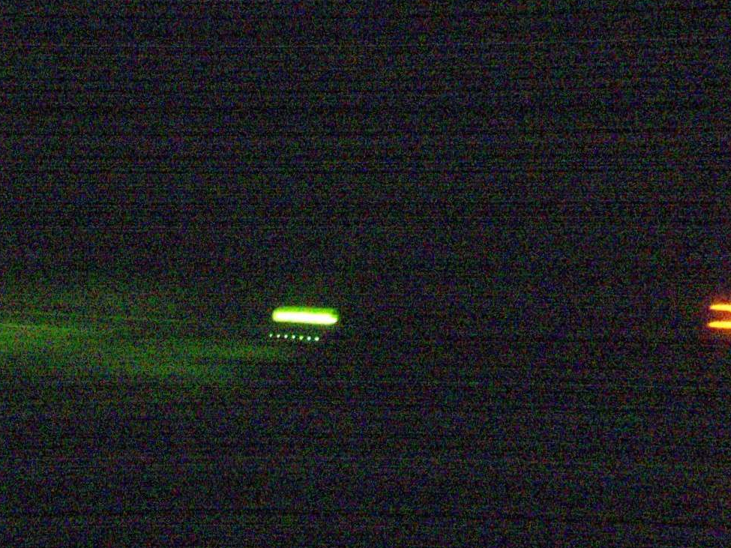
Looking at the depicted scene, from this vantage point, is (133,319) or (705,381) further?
(133,319)

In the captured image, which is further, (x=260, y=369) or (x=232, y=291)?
(x=232, y=291)

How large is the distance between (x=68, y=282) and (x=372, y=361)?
11.8 m

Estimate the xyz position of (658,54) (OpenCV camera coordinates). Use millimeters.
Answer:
(7220, -5351, 19875)

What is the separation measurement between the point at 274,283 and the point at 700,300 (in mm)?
9877

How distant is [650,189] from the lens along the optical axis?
18.3 meters

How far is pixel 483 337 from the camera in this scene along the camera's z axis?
276 inches

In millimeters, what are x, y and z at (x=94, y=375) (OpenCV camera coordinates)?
(-3027, 1116, 7949)

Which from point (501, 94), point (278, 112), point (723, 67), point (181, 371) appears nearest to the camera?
point (181, 371)

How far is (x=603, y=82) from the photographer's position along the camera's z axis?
19288 millimetres

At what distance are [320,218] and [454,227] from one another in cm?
376

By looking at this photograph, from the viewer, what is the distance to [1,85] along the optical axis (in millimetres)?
27677

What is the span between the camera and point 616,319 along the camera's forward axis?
658cm

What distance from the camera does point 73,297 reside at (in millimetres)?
16448

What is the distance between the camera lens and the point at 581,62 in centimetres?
1903

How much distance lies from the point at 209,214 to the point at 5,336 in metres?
10.3

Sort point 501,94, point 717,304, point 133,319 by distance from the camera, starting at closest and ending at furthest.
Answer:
1. point 717,304
2. point 133,319
3. point 501,94

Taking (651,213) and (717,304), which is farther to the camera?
(651,213)

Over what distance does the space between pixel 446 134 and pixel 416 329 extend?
14.1m

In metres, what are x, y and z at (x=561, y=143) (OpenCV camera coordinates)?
(5.24, -3.46, 21.26)

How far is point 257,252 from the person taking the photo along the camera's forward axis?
1954cm

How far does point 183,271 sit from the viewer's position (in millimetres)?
16705

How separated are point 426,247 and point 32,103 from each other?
17.8 m
